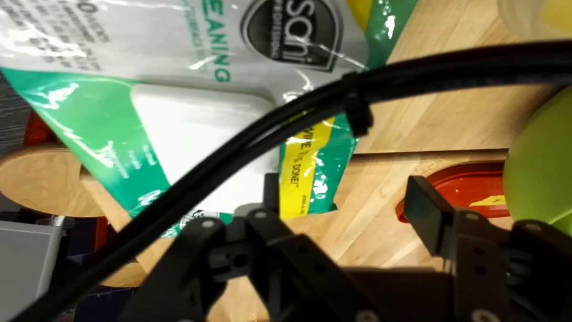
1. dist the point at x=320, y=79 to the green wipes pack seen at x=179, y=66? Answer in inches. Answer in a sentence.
The vector from the point at x=320, y=79 to the green wipes pack seen at x=179, y=66 has a length of 2.2 in.
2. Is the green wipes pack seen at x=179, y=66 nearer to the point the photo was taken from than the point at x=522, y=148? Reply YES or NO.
YES
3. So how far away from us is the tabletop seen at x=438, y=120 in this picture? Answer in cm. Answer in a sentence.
Measured from the camera, the tabletop seen at x=438, y=120 is 25.4 cm away.
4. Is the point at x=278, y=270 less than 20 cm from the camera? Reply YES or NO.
YES
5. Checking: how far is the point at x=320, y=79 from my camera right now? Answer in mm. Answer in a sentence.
The point at x=320, y=79 lies at roughly 133 mm from the camera.
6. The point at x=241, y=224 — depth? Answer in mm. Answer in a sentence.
The z-distance from the camera to the point at x=241, y=224 is 120 mm.
